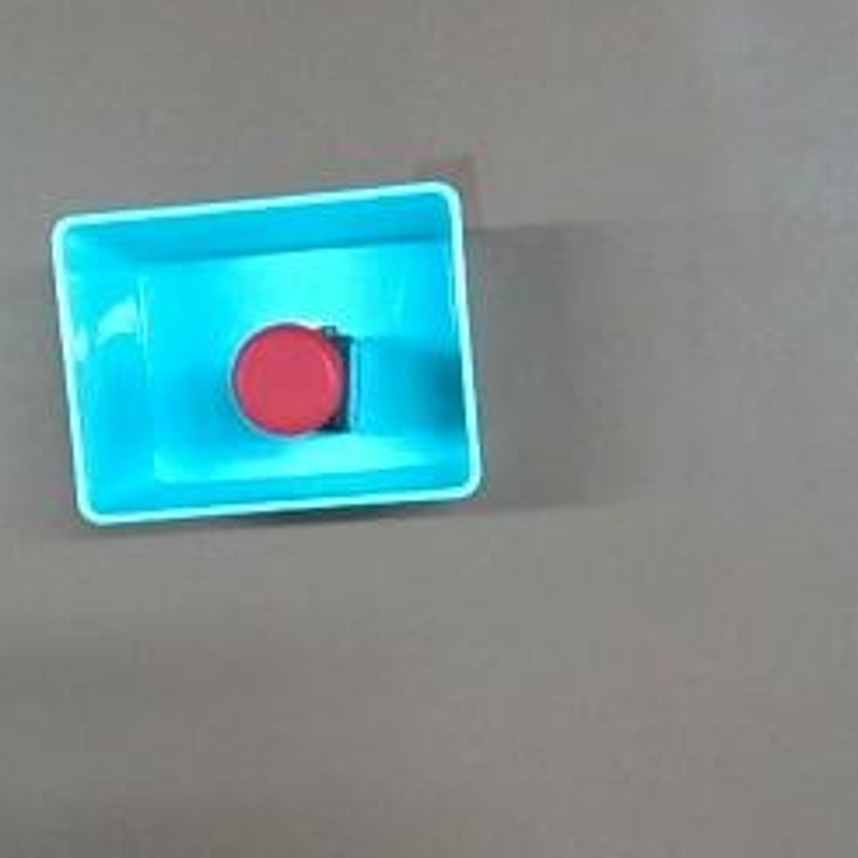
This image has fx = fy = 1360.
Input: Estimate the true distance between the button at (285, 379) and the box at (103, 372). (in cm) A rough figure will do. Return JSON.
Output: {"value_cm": 8}
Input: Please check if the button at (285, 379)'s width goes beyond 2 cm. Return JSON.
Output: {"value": true}
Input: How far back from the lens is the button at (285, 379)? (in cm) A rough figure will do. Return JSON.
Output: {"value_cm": 46}
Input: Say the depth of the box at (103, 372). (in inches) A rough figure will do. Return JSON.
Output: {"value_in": 20}
